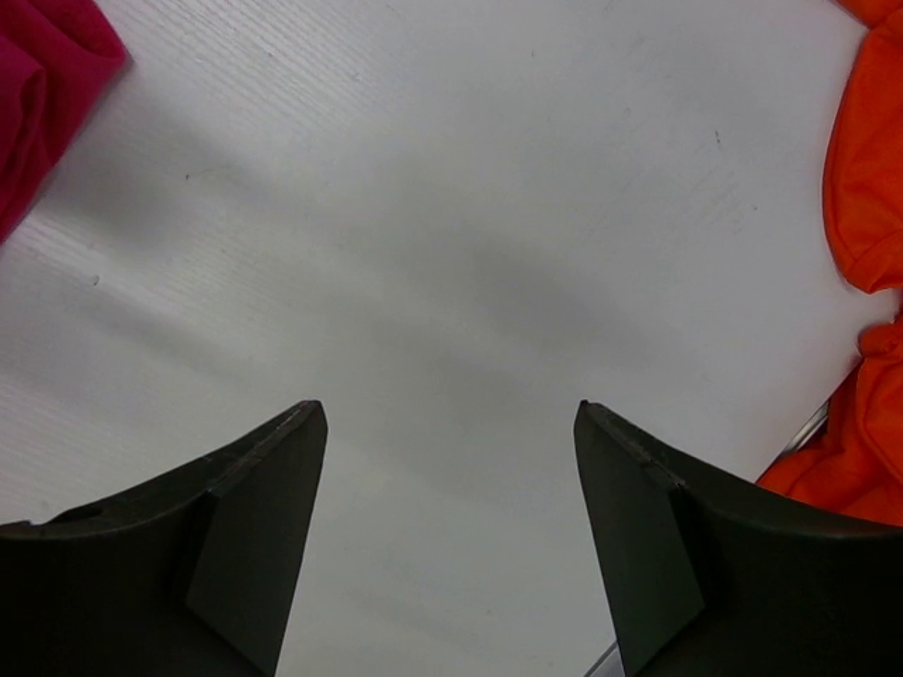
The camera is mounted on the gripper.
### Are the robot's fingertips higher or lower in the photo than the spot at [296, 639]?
Higher.

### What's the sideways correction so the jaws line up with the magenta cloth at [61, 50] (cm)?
left by 15.9

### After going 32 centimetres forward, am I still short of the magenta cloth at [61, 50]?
No.

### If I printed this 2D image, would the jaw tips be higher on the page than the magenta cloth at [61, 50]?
No.

